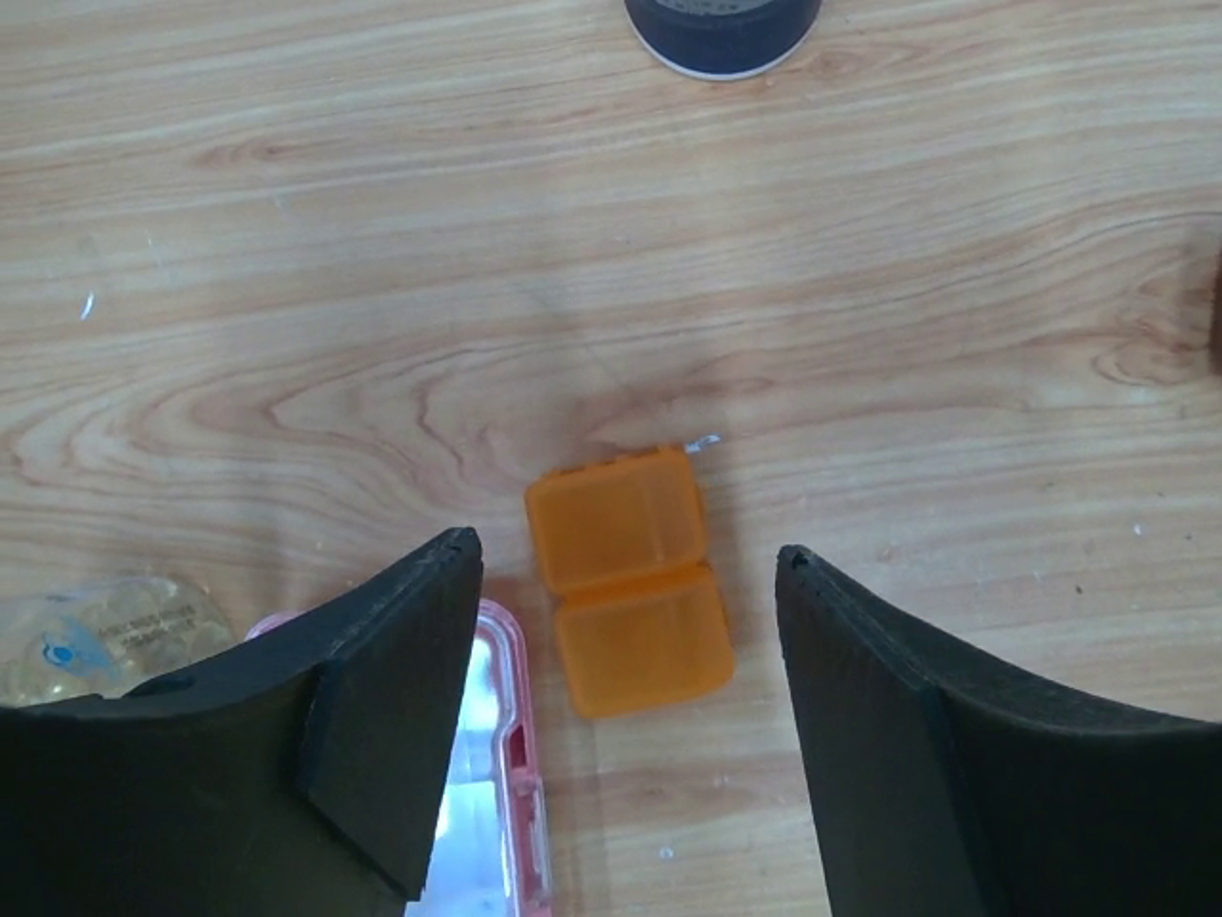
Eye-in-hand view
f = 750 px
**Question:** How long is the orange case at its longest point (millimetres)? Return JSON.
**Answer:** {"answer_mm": 54}

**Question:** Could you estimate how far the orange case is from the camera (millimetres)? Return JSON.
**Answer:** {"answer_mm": 165}

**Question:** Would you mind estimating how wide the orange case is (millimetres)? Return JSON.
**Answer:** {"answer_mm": 34}

